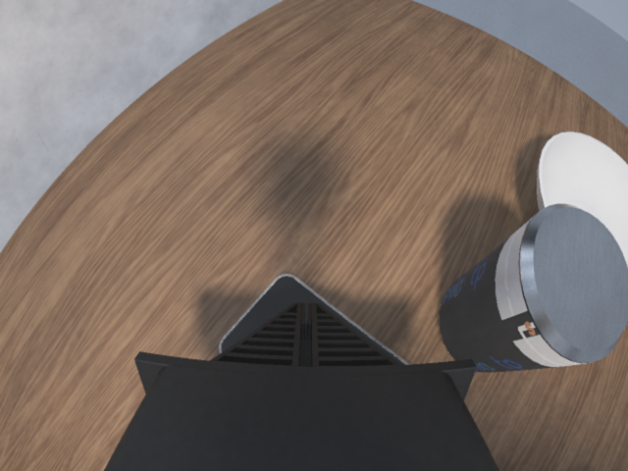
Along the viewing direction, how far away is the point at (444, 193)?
~24.4 cm
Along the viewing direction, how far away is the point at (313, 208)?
~24.1 cm
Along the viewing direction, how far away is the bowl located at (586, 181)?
~23.5 cm
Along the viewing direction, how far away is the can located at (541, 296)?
~9.9 cm
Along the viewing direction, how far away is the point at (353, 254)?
~22.5 cm
